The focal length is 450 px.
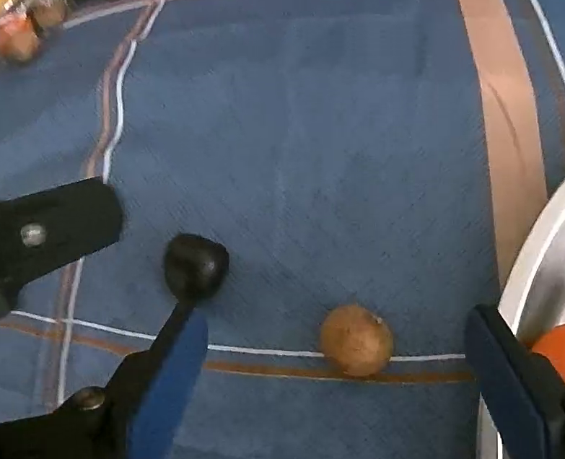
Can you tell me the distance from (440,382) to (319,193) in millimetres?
94

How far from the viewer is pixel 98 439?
0.233 ft

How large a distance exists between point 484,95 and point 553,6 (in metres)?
0.09

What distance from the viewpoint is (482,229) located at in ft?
0.55

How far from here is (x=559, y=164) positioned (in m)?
0.17

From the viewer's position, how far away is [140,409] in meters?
0.08

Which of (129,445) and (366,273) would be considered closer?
(129,445)

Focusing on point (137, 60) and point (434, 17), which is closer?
point (434, 17)

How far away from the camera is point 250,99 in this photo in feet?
0.71

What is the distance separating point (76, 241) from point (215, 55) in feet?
0.56

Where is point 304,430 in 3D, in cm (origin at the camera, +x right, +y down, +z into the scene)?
(0.7, 7.7, 15.7)

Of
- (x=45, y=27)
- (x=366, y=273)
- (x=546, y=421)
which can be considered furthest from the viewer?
(x=45, y=27)

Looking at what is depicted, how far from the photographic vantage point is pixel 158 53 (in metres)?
0.25

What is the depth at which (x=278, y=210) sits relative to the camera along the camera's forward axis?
0.633 ft

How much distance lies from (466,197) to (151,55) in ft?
0.65

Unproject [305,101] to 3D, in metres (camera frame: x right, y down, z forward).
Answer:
(0.011, -0.062, 0.208)

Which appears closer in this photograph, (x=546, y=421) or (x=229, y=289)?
(x=546, y=421)

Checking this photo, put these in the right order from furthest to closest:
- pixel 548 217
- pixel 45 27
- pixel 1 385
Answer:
pixel 45 27
pixel 1 385
pixel 548 217

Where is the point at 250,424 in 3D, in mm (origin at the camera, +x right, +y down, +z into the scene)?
(-14, 77, 163)

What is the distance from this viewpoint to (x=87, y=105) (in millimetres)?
248

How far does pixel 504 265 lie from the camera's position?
160mm

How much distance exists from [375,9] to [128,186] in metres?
0.17
